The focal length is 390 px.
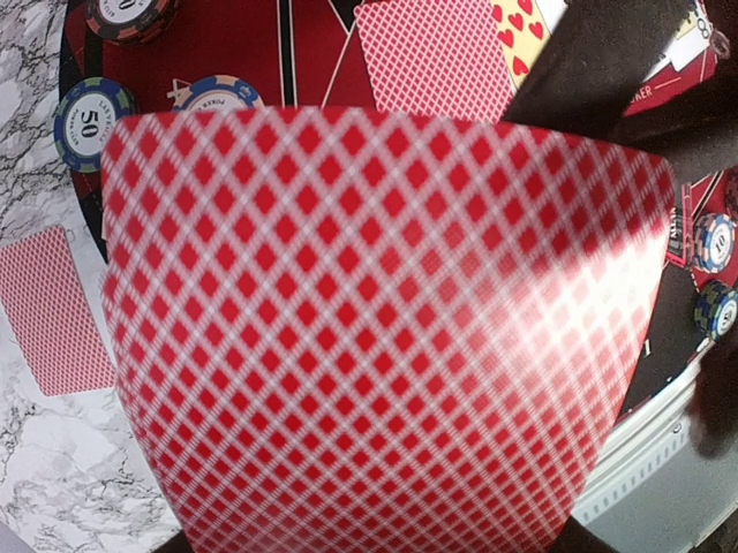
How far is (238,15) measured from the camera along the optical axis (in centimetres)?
12.9

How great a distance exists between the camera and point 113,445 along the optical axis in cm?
18.1

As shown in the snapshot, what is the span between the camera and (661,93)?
0.541 feet

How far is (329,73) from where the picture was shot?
14.3 cm

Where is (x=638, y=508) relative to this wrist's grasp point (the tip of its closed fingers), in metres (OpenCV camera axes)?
(0.269, 0.178, 0.199)

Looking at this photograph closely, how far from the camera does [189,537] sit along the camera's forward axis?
0.048 meters

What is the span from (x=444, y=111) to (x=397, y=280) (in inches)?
5.58

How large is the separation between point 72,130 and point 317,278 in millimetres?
159

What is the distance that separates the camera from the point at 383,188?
0.110 ft

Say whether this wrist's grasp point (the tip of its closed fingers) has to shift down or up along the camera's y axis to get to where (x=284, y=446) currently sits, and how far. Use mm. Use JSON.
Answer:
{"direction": "up", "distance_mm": 34}

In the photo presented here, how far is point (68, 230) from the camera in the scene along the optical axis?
14.4 cm

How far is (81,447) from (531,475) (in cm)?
25.4

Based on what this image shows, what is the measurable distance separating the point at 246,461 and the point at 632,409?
287 mm

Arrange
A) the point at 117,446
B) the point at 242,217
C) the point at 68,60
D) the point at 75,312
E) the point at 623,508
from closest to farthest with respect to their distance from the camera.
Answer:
1. the point at 242,217
2. the point at 68,60
3. the point at 75,312
4. the point at 117,446
5. the point at 623,508

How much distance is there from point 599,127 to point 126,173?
5.2cm

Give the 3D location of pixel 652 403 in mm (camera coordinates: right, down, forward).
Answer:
(213, 92, 240)

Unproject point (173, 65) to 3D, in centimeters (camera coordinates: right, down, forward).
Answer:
(-8.5, -9.2, 13.0)

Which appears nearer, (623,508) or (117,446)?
(117,446)

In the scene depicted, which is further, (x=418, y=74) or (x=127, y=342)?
(x=418, y=74)

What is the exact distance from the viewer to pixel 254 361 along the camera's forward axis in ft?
0.125

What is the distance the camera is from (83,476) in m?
0.185

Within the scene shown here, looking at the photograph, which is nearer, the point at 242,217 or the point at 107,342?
the point at 242,217

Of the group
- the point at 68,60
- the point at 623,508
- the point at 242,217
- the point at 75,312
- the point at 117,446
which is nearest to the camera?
the point at 242,217

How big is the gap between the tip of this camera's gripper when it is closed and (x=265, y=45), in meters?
0.163

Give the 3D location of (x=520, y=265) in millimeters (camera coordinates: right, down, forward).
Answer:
(14, -2, 36)

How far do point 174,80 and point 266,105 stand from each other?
4.3cm

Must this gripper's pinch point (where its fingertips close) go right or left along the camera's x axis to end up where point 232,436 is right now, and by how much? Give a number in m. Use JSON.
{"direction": "left", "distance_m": 0.018}
